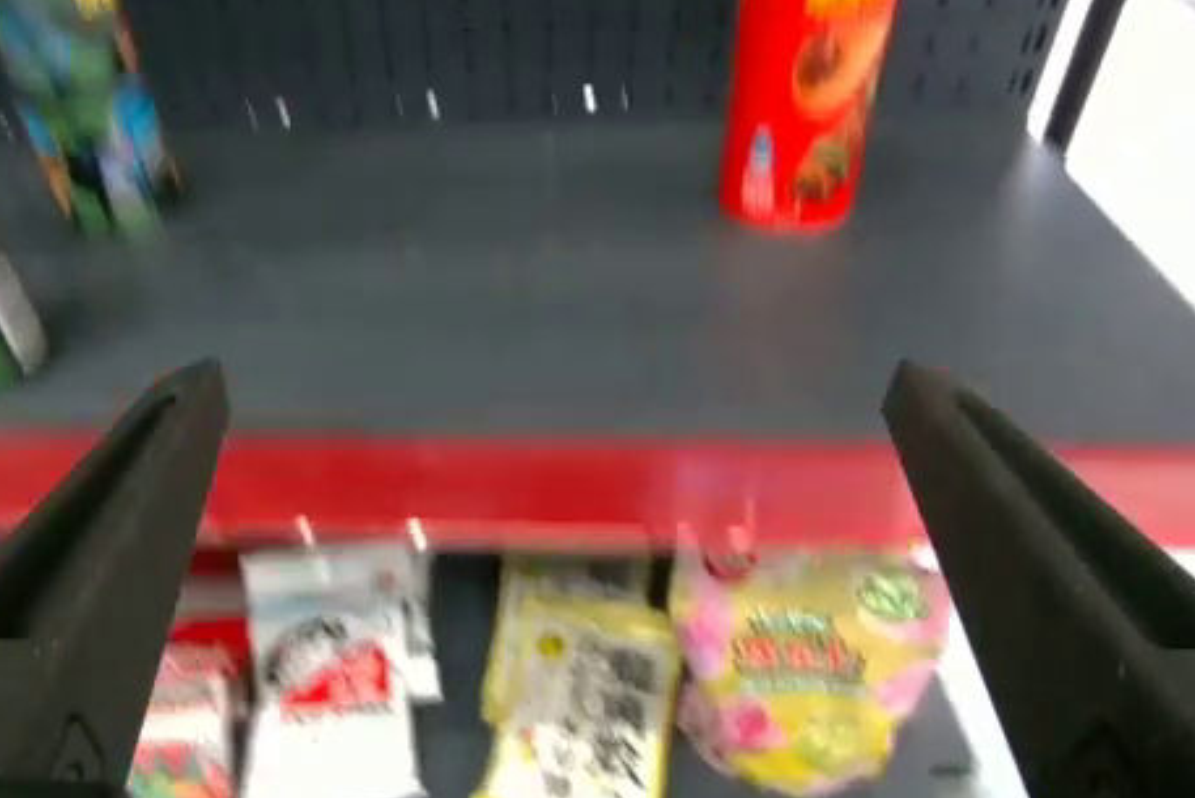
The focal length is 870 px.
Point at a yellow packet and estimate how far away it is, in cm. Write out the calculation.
Pixel: (579, 760)
Edges: (510, 698), (667, 736)
Size in the image = sqrt((667 - 510)^2 + (736 - 698)^2) = 162 px
Actual size: about 12.5 cm
Depth = focal length * actual size / size in the image = 870 * 12.5 / 162 = 67.1 cm
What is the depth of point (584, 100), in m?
0.549
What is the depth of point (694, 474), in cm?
31.5
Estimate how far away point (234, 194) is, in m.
0.510
